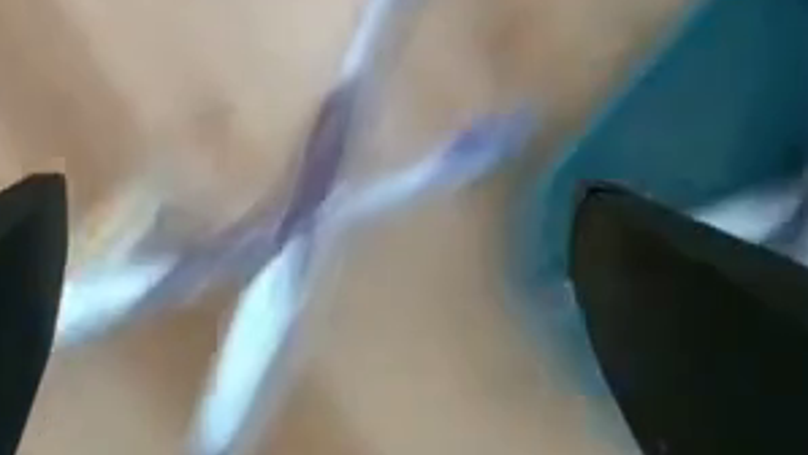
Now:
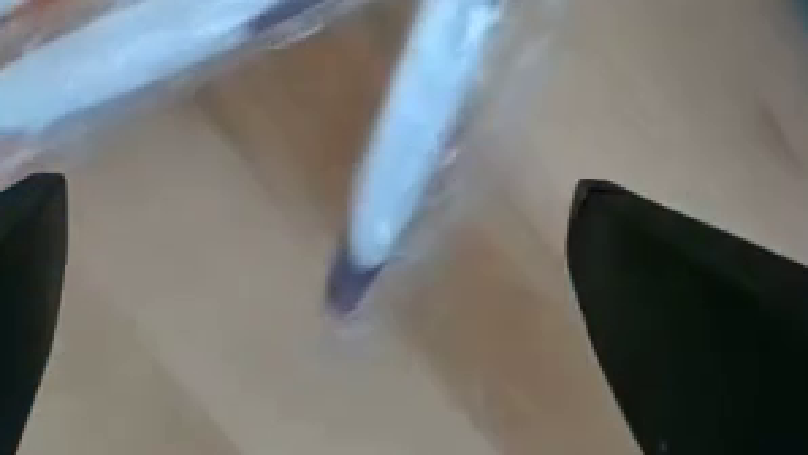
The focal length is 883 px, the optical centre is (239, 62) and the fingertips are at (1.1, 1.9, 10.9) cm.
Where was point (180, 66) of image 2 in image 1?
[109, 315]
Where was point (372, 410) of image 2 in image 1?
out of view
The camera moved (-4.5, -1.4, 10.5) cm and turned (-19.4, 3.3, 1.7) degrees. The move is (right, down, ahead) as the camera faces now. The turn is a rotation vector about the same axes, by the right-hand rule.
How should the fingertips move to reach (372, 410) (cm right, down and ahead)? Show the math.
Same point in image 1: out of view, so can't triangulate
Depth ≈ 18.7 cm
Right of the camera = (x − centre x) × depth / focal length = (372 − 239) × 18.7 / 883 = 2.8 cm
Down from the camera = (y − centre y) × depth / focal length = (410 − 62) × 18.7 / 883 = 7.4 cm
Offset = (right, down, depth) − fingertips = (2.8, 7.4, 18.7) − (1.1, 1.9, 10.9) = (1.7, 5.5, 7.8) cm
Between the fingers? no
